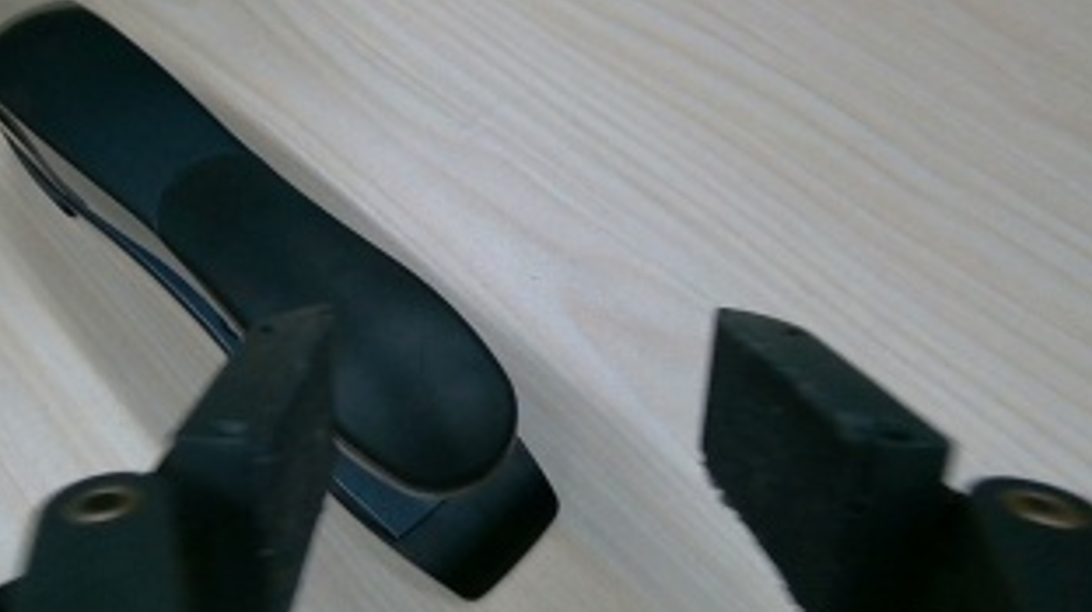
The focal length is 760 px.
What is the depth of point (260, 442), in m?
0.070
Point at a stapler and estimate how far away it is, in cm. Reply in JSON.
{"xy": [131, 159], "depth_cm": 21.8}
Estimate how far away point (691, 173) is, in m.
0.266
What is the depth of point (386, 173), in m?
0.272
